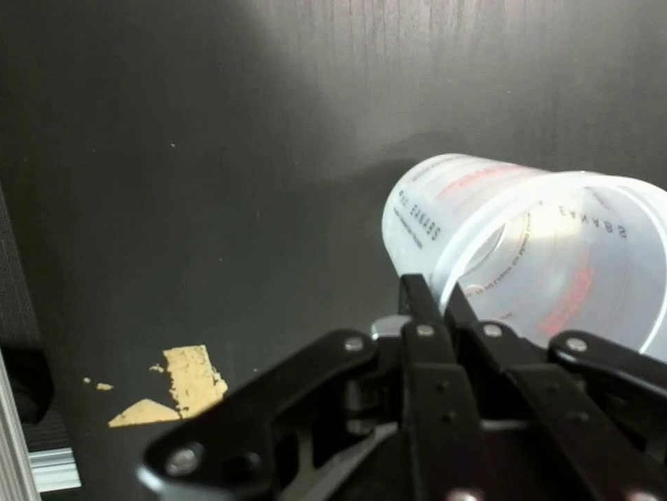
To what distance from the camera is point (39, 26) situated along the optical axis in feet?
0.795

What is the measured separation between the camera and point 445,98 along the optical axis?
281 millimetres

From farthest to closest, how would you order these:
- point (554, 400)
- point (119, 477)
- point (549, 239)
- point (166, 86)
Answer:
point (119, 477)
point (166, 86)
point (549, 239)
point (554, 400)

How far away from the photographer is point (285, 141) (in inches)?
10.86

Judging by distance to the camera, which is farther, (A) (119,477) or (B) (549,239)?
(A) (119,477)

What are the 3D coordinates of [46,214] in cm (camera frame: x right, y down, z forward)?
(-15.2, -1.9, 27.0)

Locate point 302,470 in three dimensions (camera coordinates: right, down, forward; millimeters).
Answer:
(-6, 45, 105)

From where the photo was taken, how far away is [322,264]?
302 mm

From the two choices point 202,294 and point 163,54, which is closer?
point 163,54

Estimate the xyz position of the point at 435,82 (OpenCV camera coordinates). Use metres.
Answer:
(0.055, -0.091, 0.278)

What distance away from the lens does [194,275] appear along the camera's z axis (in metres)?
0.292

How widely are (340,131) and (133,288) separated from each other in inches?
5.75

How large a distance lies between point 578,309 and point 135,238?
0.733 feet

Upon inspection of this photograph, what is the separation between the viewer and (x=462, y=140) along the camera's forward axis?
0.290 meters

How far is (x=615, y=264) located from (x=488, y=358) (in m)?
0.109

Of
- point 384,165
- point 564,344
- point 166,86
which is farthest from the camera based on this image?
point 384,165

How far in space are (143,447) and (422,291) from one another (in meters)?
0.252

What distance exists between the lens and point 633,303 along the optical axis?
0.186 m

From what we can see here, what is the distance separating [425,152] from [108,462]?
0.900ft

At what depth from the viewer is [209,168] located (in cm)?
27.5

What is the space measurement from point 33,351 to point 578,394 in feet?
0.970

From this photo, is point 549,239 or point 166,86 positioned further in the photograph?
point 166,86

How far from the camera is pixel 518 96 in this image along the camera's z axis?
28.7 centimetres
